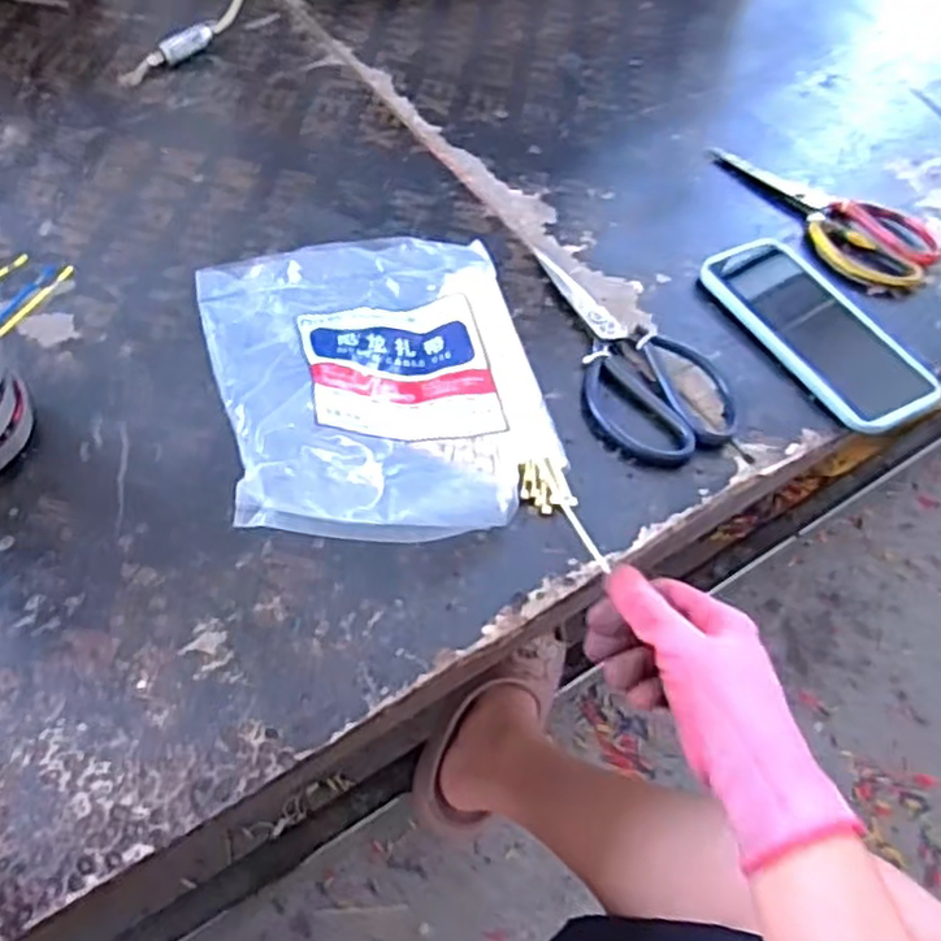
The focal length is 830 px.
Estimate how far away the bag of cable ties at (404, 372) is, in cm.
50.7
